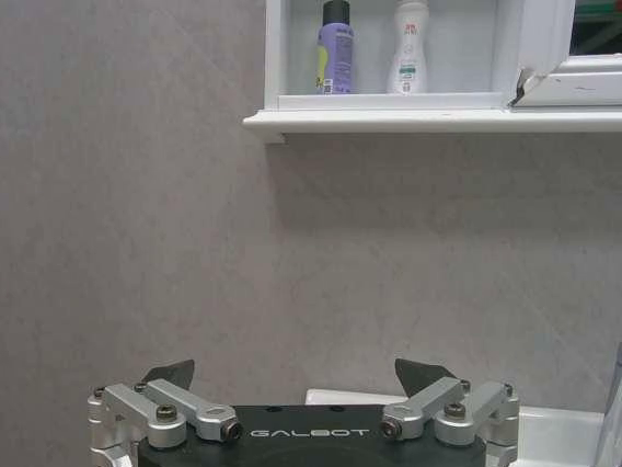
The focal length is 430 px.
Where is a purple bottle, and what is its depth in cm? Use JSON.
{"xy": [335, 37], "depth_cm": 52.7}
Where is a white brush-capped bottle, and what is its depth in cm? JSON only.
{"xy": [409, 68], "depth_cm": 53.2}
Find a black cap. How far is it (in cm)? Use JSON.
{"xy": [333, 15], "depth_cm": 53.0}
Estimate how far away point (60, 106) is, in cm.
67.4
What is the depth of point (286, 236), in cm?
64.2
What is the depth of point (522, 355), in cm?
60.6
